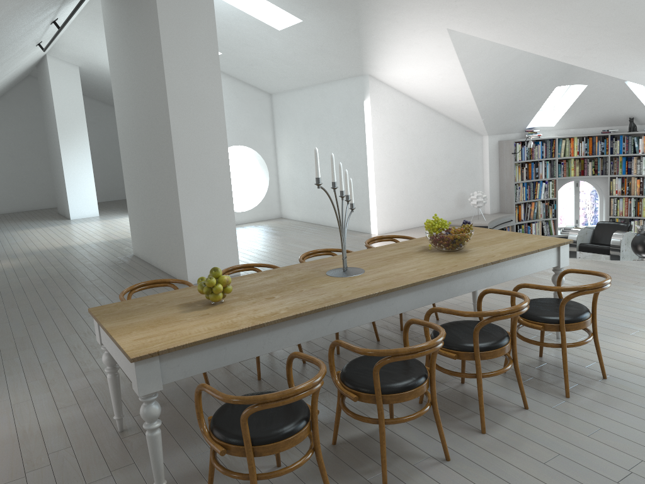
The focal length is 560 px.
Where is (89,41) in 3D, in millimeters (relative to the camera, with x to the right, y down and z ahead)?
(-4823, -3800, 11538)

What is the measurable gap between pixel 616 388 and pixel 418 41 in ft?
16.6

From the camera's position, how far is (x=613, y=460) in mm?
2840

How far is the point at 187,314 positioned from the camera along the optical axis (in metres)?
3.13

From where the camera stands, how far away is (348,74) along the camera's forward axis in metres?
9.17

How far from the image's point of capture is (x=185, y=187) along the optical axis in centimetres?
680

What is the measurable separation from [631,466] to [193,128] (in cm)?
559

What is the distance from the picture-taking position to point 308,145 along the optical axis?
10.8 meters

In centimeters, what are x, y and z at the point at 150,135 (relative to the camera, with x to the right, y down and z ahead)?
(-228, -119, 738)

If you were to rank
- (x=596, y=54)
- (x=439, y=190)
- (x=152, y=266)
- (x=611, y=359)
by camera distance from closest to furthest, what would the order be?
1. (x=611, y=359)
2. (x=596, y=54)
3. (x=152, y=266)
4. (x=439, y=190)

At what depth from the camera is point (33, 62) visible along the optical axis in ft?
44.1

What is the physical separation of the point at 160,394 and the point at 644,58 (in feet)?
19.5

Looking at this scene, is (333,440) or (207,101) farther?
(207,101)

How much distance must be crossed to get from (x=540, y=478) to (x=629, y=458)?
507 millimetres

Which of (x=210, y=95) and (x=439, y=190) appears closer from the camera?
(x=210, y=95)

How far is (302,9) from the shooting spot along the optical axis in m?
7.22

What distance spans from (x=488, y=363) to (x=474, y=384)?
36cm

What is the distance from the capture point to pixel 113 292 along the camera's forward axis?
687 cm

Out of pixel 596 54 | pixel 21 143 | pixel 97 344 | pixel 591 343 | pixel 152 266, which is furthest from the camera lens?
pixel 21 143

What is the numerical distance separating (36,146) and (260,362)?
15941mm

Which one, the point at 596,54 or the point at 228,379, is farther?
the point at 596,54

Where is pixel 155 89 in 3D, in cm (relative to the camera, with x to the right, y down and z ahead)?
(-207, -168, 691)

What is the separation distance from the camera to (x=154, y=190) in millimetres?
7589
